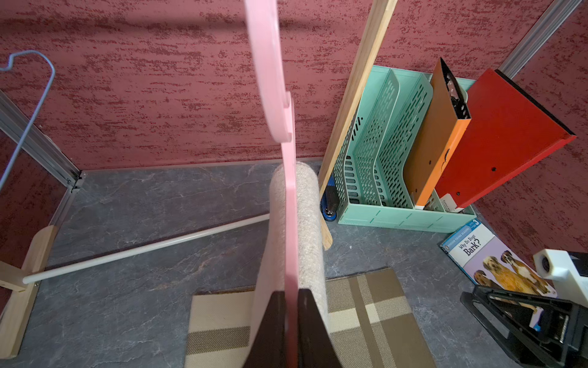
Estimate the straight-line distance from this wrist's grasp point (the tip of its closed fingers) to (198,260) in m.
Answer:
0.427

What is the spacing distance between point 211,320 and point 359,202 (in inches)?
17.34

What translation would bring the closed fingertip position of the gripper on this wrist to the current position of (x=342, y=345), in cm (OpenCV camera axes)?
(9.5, 23.6, 29.2)

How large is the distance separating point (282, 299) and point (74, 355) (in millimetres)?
495

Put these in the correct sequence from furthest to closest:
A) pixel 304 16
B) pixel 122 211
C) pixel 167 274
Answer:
pixel 122 211, pixel 167 274, pixel 304 16

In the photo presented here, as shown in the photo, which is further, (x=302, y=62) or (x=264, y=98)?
(x=302, y=62)

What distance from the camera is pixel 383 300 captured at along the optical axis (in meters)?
0.441

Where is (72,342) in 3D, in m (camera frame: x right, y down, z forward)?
(-0.375, 0.256, 0.351)

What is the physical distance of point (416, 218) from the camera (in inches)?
20.31

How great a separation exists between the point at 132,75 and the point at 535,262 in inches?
42.63

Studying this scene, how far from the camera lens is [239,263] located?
1.508 feet

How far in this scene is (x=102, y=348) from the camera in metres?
0.351

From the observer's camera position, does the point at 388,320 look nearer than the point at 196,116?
Yes

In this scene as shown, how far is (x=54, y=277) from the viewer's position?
401mm

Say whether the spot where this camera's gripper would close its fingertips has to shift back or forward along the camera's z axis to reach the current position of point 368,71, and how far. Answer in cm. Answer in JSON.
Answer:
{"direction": "forward", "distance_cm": 19.0}

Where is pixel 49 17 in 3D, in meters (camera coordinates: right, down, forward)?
(-0.399, -0.254, 0.338)

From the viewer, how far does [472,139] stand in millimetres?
478

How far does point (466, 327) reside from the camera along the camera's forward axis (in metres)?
0.440

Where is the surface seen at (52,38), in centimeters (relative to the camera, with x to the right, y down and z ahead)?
(-41.8, -23.5, 35.8)

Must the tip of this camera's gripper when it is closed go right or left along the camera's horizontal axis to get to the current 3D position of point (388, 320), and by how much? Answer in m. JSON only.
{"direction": "right", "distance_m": 0.197}

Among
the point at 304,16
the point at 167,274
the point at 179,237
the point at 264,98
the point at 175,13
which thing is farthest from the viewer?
the point at 179,237

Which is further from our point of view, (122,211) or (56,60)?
(122,211)

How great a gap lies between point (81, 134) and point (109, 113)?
0.101 m

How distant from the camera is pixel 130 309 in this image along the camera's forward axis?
15.27 inches

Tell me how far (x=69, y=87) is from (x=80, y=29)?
0.127m

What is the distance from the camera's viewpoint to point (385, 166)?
2.083ft

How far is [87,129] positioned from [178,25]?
339mm
